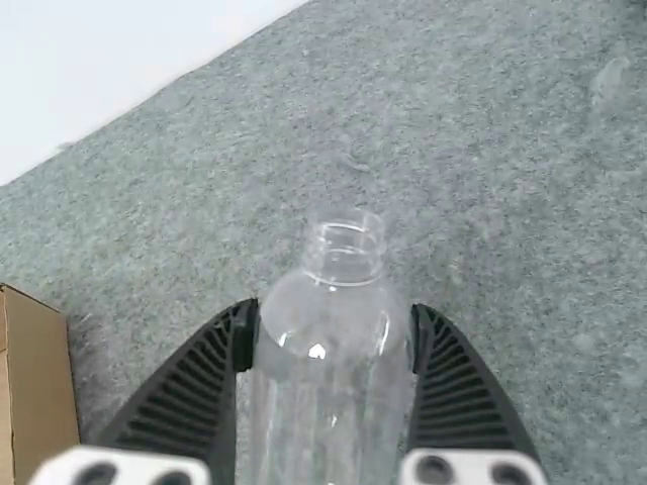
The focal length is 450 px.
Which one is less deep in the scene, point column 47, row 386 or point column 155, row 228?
point column 47, row 386
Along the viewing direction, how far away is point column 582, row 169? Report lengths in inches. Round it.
approximately 10 inches
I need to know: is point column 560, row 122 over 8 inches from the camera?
yes
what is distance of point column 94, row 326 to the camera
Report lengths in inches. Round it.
approximately 12 inches
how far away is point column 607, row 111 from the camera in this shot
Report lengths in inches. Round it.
approximately 11 inches
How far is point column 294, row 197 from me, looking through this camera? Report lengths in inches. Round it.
approximately 12 inches
